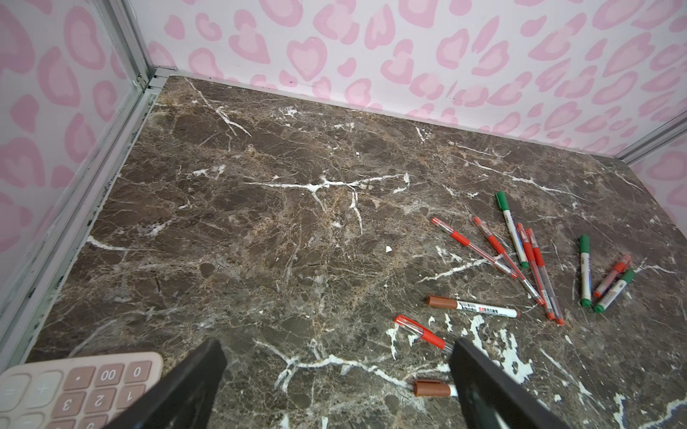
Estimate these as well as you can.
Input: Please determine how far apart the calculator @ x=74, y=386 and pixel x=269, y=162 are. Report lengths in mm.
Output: Approximately 300 mm.
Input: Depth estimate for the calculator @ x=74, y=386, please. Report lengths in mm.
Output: It's 200 mm away.
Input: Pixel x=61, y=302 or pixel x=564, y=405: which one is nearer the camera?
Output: Should be pixel x=61, y=302.
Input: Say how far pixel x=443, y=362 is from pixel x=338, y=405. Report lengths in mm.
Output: About 138 mm.
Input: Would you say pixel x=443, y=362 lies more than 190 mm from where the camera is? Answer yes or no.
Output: Yes
